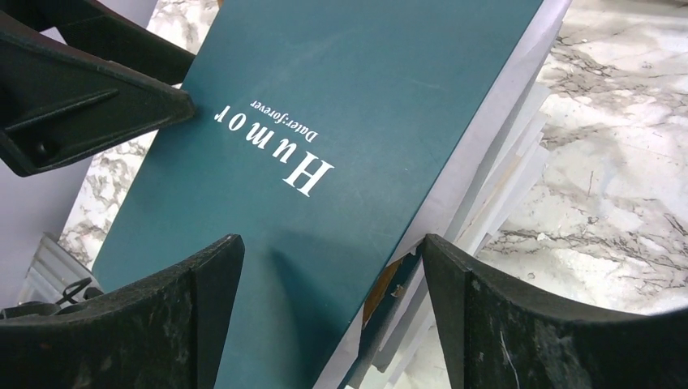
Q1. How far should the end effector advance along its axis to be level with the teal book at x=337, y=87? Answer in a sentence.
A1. The along-axis distance from the fingertips to the teal book at x=337, y=87 works out to 5.9 centimetres.

